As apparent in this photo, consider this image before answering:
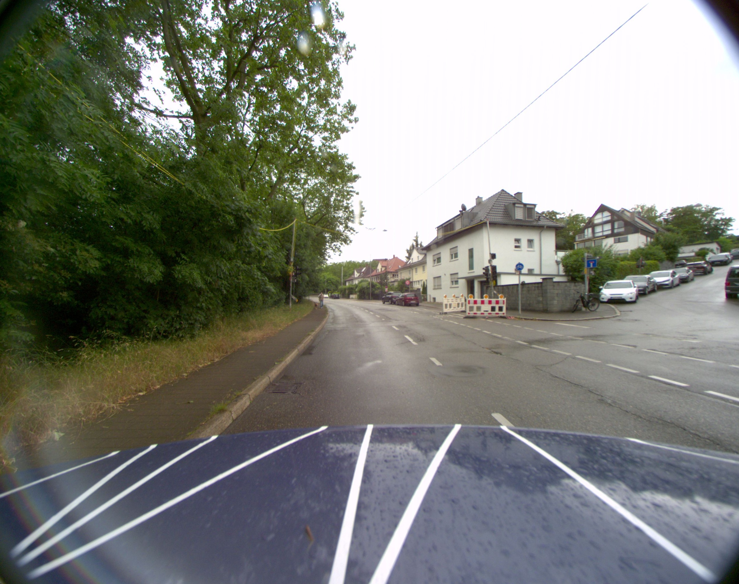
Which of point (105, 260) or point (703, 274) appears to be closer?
point (105, 260)

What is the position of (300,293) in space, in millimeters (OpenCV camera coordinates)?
(-6817, -164, 25169)

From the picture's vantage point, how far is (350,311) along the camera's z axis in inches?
911

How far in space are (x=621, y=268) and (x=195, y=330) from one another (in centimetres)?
3318

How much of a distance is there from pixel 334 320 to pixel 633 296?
1935 centimetres

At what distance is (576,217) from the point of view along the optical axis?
6997 cm

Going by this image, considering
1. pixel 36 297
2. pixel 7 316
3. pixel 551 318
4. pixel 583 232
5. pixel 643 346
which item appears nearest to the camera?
pixel 7 316

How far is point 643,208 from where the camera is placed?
257 ft

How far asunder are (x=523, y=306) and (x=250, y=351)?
51.6 feet

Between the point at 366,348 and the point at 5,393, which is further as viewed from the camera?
the point at 366,348

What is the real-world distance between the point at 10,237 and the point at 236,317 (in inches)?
260

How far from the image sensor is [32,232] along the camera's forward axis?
149 inches

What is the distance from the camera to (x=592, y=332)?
9.37m

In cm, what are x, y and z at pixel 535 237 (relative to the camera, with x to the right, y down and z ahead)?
(1574, -546, 2490)

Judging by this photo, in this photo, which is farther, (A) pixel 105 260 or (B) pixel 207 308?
(B) pixel 207 308

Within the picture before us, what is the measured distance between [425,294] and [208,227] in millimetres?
35918

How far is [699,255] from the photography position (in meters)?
47.5

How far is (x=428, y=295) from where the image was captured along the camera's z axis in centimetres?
3562

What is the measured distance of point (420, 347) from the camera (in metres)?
7.83

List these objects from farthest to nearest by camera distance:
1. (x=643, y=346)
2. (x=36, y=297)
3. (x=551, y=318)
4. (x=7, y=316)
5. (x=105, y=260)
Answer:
(x=551, y=318)
(x=643, y=346)
(x=105, y=260)
(x=36, y=297)
(x=7, y=316)

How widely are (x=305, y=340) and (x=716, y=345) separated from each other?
11.4m

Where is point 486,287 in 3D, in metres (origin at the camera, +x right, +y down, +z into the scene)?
(8.96, -0.55, 20.05)

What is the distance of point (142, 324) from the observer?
5987 mm
